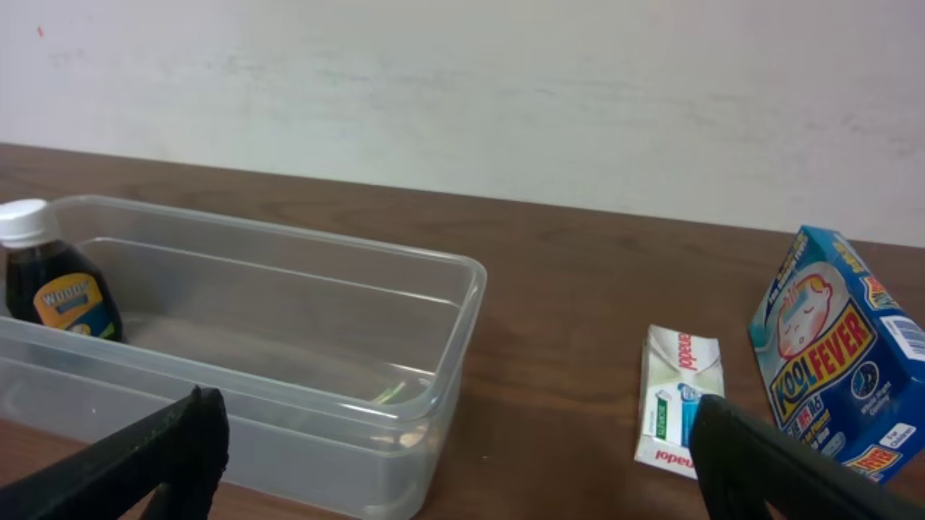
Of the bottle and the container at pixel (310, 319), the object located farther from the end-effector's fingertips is the bottle.
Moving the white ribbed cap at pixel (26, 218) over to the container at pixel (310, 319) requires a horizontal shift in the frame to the right.
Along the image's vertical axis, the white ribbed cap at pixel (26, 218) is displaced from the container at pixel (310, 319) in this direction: up.
